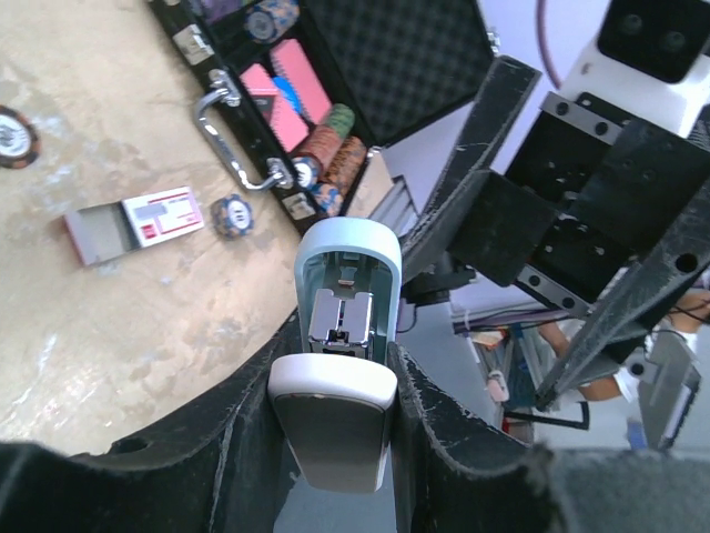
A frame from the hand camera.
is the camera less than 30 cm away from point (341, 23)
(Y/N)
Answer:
N.
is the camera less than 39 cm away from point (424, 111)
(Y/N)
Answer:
N.
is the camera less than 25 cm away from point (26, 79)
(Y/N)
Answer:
N.
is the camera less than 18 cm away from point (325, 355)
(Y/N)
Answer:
Y.
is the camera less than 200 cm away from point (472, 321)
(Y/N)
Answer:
Y.
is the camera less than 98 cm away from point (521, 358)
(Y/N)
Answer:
N.
